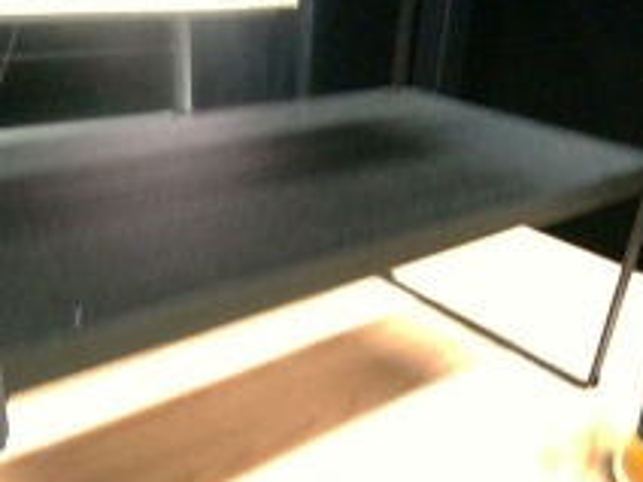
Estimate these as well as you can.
Prompt: Find out if point <441, 7> is farther than 100 inches from the camera
Answer yes or no.
Response: no

Prompt: Which one's further back, point <131, 301> or point <40, 59>? Answer in a sentence.
Response: My answer is point <40, 59>.

Prompt: Need depth of point <335, 222> from the camera. Tell me briefly.
Response: Around 9.3 inches.

Prompt: What's the 3D distance point <486, 347> to point <441, 7>? Tell me briefly.
Response: Around 47.6 inches.

